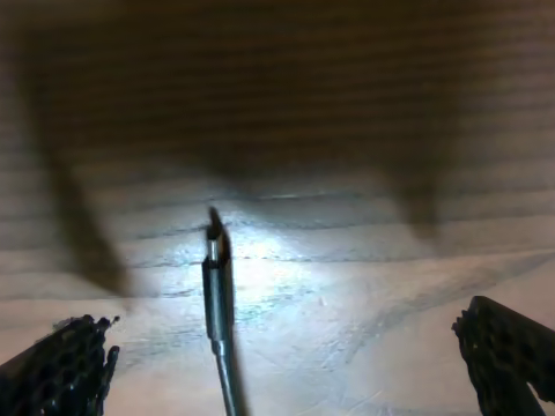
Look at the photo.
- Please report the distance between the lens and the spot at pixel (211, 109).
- approximately 92 mm
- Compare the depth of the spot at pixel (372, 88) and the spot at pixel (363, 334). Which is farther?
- the spot at pixel (363, 334)
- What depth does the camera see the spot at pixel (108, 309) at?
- approximately 112 mm
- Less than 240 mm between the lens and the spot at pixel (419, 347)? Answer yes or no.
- yes
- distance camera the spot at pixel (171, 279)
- approximately 110 mm
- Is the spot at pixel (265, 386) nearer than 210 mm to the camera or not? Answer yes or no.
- yes
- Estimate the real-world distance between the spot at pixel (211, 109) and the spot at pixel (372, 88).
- approximately 41 mm
